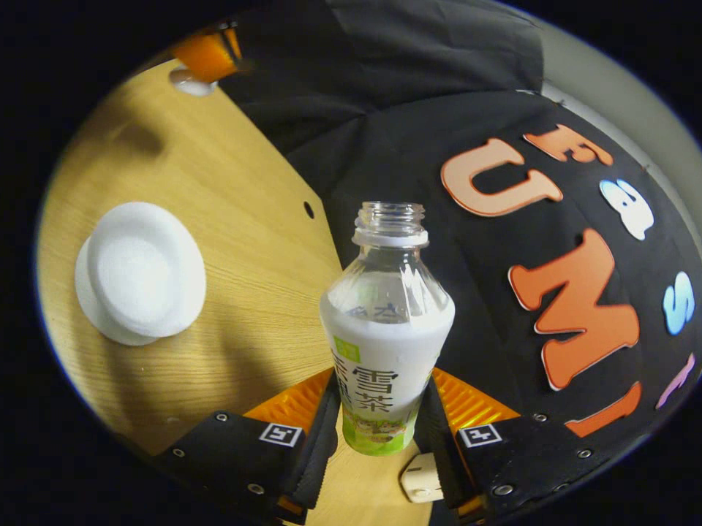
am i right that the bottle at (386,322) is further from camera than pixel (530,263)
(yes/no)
No.
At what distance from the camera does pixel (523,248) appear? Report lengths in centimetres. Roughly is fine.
46 centimetres.
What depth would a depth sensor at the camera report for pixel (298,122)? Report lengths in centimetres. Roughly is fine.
70 centimetres.
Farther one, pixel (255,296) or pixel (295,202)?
Pixel (295,202).
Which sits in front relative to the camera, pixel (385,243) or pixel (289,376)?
Pixel (385,243).
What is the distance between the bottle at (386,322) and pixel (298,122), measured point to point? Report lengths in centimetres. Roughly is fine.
89 centimetres.
